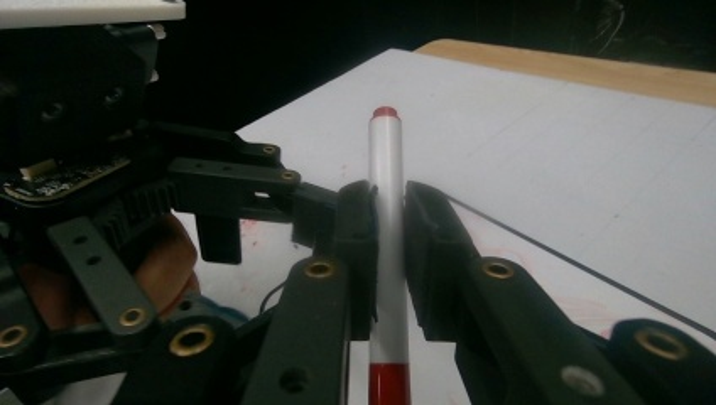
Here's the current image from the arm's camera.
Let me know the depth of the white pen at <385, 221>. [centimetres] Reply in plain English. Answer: Measured from the camera, the white pen at <385, 221> is 9.8 cm away.
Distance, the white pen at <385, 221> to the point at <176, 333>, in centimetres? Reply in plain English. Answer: The vector from the white pen at <385, 221> to the point at <176, 333> has a length of 5.6 cm.
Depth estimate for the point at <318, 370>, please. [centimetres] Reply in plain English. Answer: The point at <318, 370> sits 4.9 cm from the camera.
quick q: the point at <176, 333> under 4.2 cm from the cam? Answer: No
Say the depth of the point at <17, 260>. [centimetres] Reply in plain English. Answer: The depth of the point at <17, 260> is 10.2 cm.
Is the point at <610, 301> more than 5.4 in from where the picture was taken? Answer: Yes
